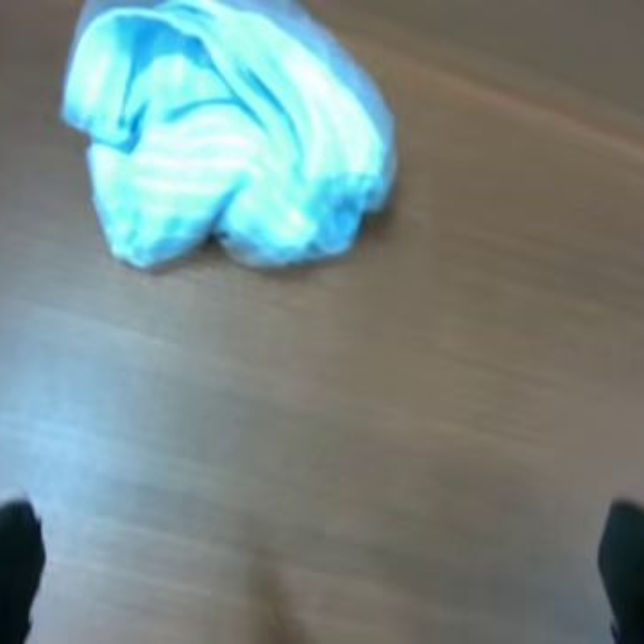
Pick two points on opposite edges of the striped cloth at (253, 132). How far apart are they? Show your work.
Actual size ≈ 12.5 cm
Edges: (90, 135), (391, 131)
Apparent size = √((391 − 90)² + (135 − 131)²) = 301 px
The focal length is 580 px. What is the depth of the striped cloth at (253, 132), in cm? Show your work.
Distance = focal length × actual size / apparent size = 580 × 12.5 / 301 = 24.1 cm
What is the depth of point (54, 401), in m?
0.226
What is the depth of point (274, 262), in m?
0.245
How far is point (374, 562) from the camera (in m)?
0.221
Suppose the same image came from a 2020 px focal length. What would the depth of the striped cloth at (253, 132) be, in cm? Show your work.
Distance = focal length × actual size / apparent size = 2020 × 12.5 / 301 = 83.9 cm
